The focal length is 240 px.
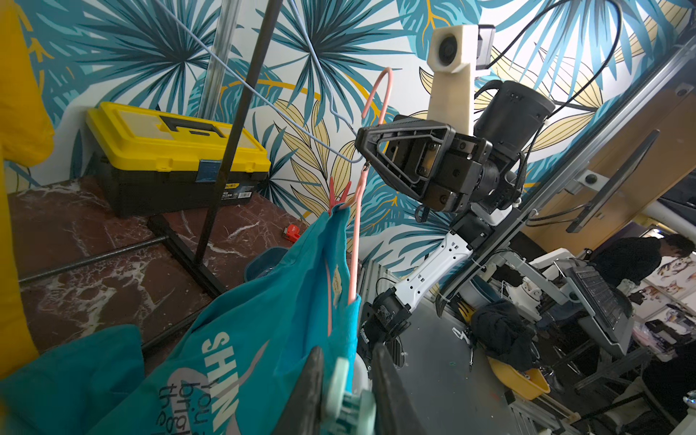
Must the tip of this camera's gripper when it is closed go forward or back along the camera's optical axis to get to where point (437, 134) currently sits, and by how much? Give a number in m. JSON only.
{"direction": "forward", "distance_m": 0.119}

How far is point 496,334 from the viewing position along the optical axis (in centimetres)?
72.6

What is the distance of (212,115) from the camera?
831 mm

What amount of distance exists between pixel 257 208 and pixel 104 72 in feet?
1.458

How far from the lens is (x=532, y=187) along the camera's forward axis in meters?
0.719

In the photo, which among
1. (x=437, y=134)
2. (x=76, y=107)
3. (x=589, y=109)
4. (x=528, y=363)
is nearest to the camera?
(x=437, y=134)

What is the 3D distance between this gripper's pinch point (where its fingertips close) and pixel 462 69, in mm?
225

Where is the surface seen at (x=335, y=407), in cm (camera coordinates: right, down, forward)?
(-0.4, 5.2, 7.1)

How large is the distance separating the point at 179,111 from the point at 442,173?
837mm

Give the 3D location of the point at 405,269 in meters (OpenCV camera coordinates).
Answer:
(0.216, 0.185, 0.913)

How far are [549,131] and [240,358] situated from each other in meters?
0.849

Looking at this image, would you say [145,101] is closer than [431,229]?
Yes

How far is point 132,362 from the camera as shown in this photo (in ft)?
1.116

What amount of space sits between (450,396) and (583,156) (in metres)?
0.682

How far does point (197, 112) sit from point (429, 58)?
84.6 cm

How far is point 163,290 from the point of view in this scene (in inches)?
18.25

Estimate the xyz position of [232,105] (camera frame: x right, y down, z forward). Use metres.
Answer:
(-0.385, -0.348, 0.813)

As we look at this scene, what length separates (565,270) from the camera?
22.30 inches

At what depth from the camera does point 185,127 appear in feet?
1.922

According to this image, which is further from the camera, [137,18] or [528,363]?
[528,363]

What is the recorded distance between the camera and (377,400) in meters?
0.071

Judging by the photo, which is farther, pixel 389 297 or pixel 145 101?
pixel 145 101

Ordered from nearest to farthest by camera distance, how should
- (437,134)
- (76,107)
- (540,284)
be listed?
(437,134)
(76,107)
(540,284)

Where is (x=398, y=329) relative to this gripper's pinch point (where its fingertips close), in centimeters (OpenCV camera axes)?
(11.3, 18.5, 44.8)

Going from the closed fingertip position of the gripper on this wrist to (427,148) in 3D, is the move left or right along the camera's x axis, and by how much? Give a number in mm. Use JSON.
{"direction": "right", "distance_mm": 72}

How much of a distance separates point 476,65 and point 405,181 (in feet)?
0.358

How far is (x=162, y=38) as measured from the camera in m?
0.586
